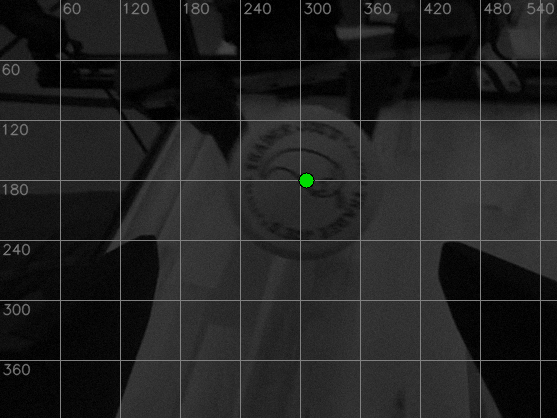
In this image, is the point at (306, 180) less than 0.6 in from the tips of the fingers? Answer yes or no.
no
